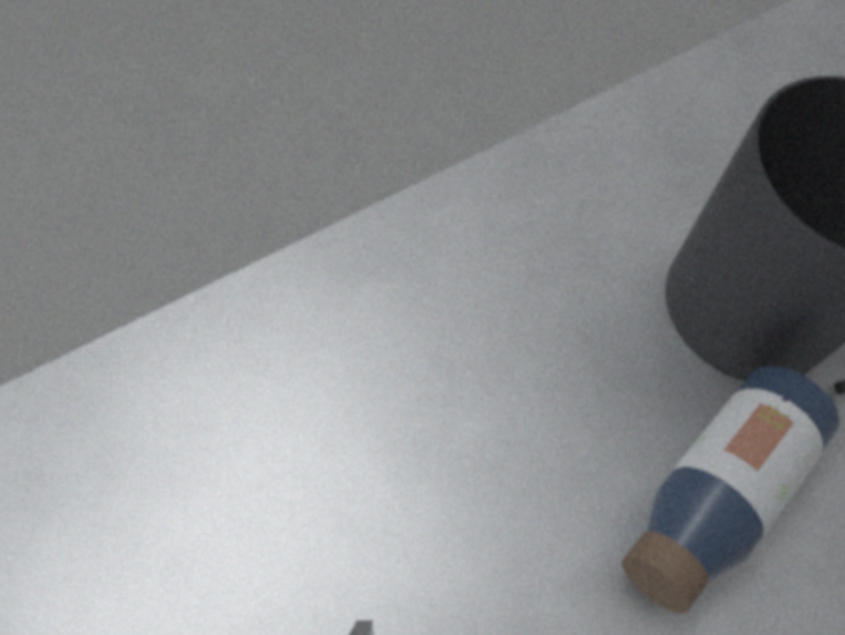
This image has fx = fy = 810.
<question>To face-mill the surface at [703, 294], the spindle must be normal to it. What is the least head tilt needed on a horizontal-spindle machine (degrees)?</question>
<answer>1 deg</answer>
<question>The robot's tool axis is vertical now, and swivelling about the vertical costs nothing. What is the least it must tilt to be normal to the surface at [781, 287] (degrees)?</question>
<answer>89 deg</answer>
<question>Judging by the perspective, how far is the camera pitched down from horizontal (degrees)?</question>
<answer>60 deg</answer>
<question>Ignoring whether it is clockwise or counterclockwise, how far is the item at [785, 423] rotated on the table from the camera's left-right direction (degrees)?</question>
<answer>46 deg</answer>
